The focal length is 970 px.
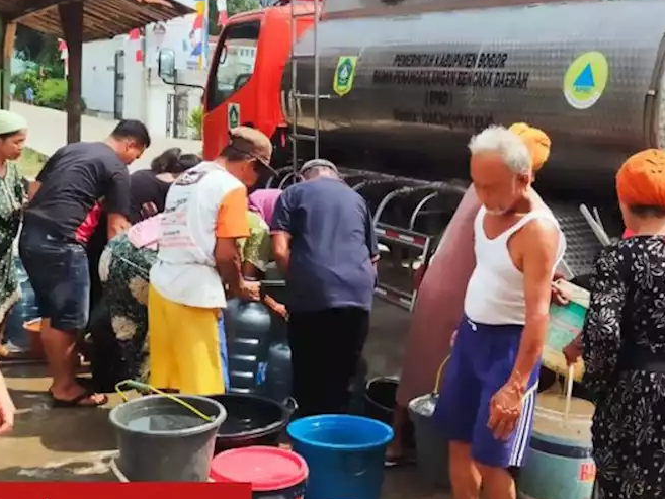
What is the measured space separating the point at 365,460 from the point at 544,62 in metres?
2.60

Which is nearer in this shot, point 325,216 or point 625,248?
point 625,248

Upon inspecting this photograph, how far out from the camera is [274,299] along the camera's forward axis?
18.9 feet

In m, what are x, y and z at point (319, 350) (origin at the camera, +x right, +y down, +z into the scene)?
(-0.06, 0.49, 4.66)

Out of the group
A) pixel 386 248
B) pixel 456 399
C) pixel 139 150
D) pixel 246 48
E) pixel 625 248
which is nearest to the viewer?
pixel 625 248

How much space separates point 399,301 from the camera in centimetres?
613

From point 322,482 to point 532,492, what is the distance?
96 centimetres

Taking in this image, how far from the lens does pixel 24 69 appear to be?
40.9 meters

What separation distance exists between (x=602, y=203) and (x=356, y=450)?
93.4 inches

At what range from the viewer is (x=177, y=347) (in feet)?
14.1

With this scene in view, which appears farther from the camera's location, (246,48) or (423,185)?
(246,48)

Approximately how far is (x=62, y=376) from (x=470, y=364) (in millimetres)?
2819

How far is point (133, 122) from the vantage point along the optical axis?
17.6 feet

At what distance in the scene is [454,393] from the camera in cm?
367

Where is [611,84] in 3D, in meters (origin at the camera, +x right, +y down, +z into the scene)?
(1.40, -0.83, 4.83)

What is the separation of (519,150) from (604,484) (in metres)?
1.16

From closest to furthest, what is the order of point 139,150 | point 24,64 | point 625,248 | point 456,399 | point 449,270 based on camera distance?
point 625,248 → point 456,399 → point 449,270 → point 139,150 → point 24,64

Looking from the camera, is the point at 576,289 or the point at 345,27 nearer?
the point at 576,289

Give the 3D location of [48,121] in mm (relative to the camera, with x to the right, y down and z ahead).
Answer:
(-8581, -3853, 29484)

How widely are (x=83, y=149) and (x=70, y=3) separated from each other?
14.5 ft

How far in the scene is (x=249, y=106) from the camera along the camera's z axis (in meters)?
8.63

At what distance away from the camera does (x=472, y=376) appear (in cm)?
361

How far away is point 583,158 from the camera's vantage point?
5.09 metres
